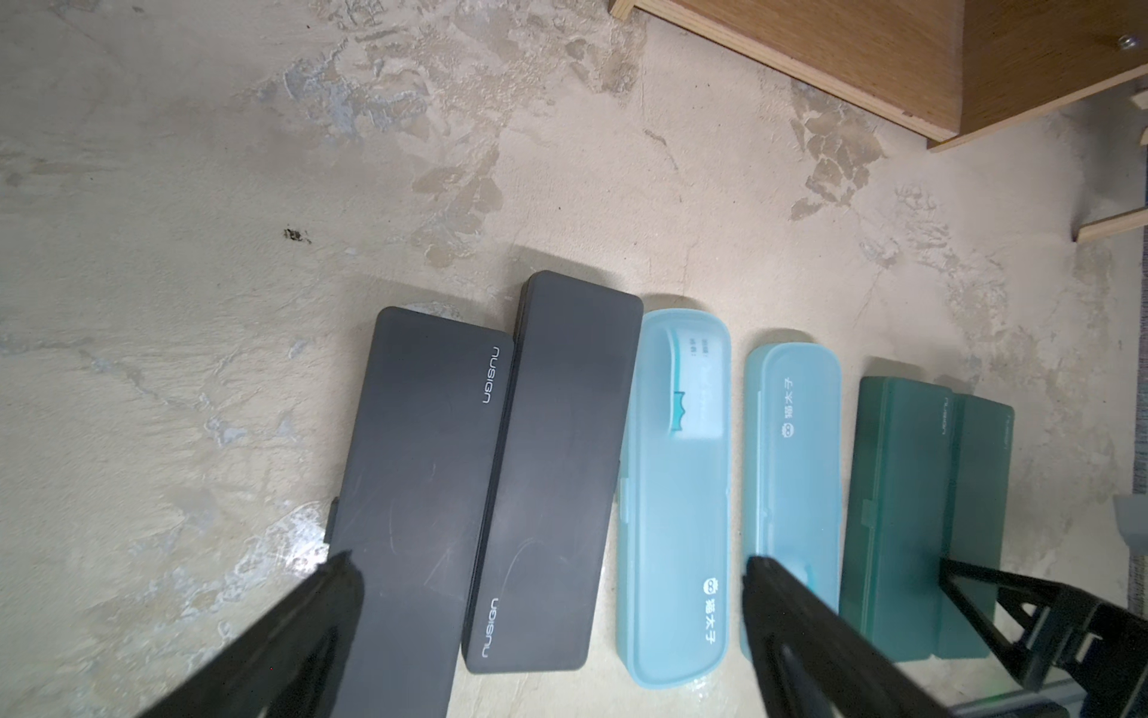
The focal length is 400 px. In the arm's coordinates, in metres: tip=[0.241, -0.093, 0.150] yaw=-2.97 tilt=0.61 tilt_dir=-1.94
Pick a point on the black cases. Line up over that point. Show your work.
Black cases: pixel (423, 467)
Where the gripper would land: (480, 468)
Error right in the picture ≈ -0.026 m
Error up in the picture ≈ 0.002 m
Picture right, in the arm's axes = (cos(yaw), sin(yaw)) = (cos(-2.97), sin(-2.97)) = (-0.985, -0.171)
Picture up, in the arm's axes = (-sin(yaw), cos(yaw)) = (0.171, -0.985)
Move = error right * picture right + error up * picture up = -0.026 * (-0.985, -0.171) + 0.002 * (0.171, -0.985) = (0.026, 0.002) m
Target = tip + move = (0.241, -0.093) + (0.026, 0.002) = (0.267, -0.091) m
Length of the move = sqrt(0.026^2 + 0.002^2) = 0.026 m
Lined up before the move (within 0.02 m)? 0.026 >= 0.02, so no
